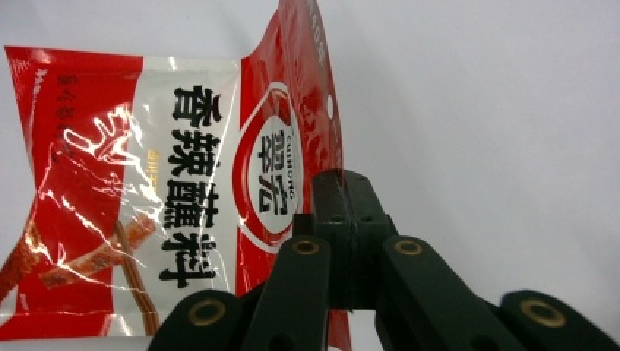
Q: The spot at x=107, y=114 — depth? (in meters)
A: 0.176 m
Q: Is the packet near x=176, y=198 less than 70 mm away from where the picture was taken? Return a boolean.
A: False
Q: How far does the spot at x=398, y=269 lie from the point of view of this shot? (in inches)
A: 2.5 in
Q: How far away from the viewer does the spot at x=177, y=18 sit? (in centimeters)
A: 20.5 cm
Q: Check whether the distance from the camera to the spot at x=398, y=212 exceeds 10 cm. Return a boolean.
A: True
